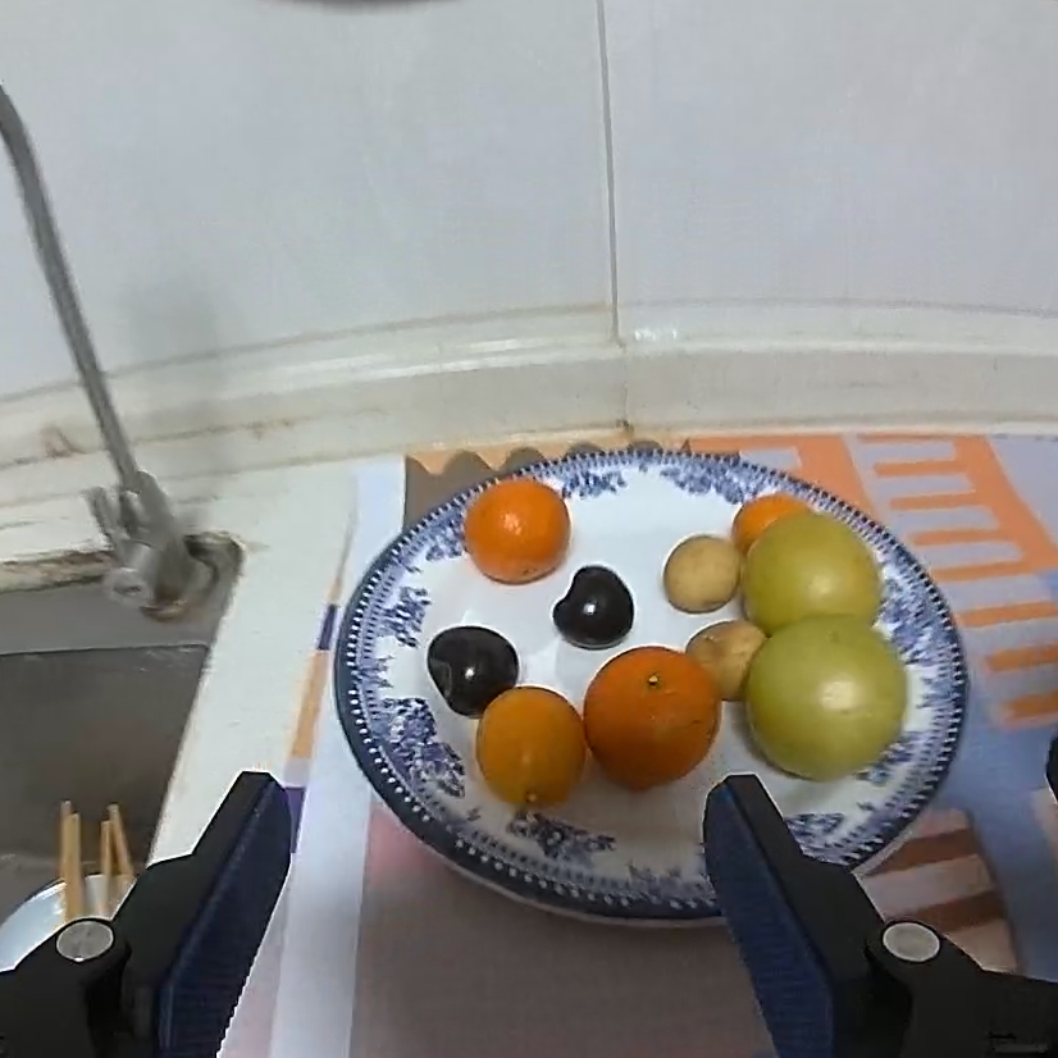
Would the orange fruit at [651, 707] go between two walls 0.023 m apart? no
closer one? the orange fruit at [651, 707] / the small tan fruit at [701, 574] the orange fruit
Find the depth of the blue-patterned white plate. 0.204 m
